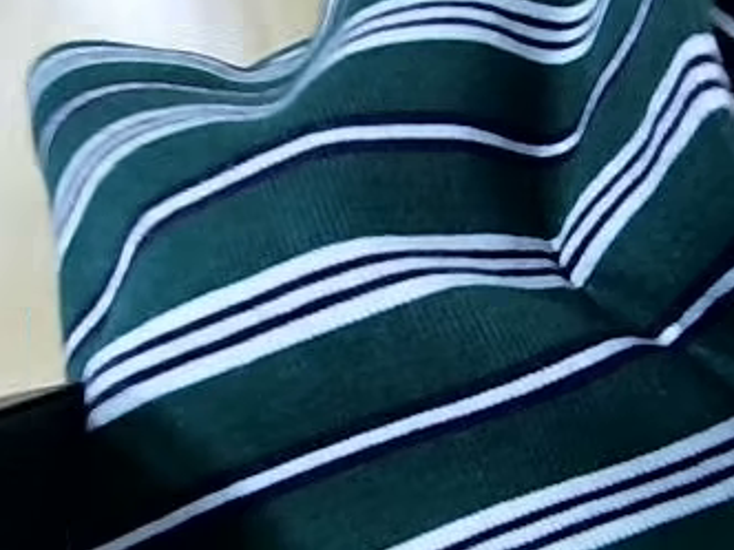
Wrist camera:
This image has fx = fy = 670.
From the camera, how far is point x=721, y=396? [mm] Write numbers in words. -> Eighty-seven millimetres
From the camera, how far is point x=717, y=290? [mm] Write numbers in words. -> Eighty-five millimetres
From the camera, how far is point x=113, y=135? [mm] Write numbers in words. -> One hundred seventeen millimetres
